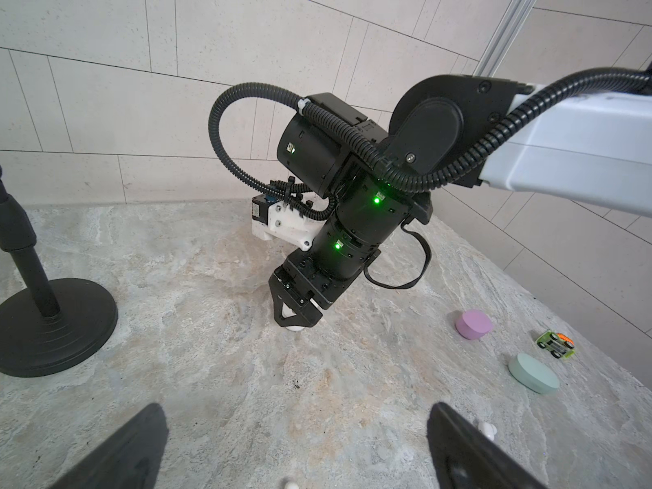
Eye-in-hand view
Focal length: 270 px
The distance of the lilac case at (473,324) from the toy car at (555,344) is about 0.159 meters.
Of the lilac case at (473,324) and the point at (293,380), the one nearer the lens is the point at (293,380).
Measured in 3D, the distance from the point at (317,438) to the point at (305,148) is 0.257 meters.
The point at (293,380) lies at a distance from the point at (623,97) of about 0.324 meters.
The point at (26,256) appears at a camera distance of 0.212 meters.
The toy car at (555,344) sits 0.486 meters from the camera.
